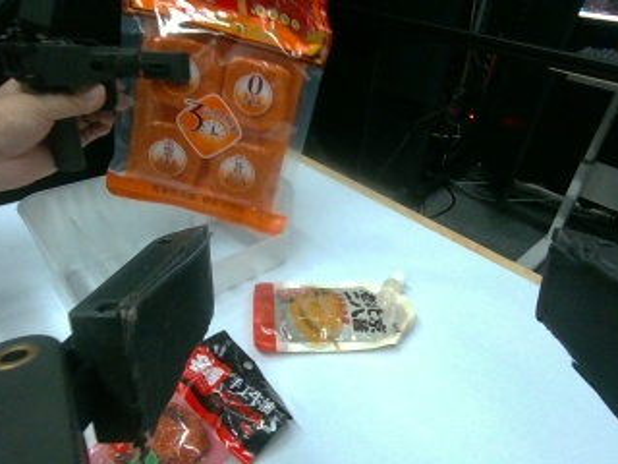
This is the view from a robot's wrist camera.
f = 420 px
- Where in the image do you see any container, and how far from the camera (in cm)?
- column 89, row 231, 46 centimeters
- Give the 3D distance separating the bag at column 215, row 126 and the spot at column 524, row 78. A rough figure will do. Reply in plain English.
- Looks like 160 centimeters.
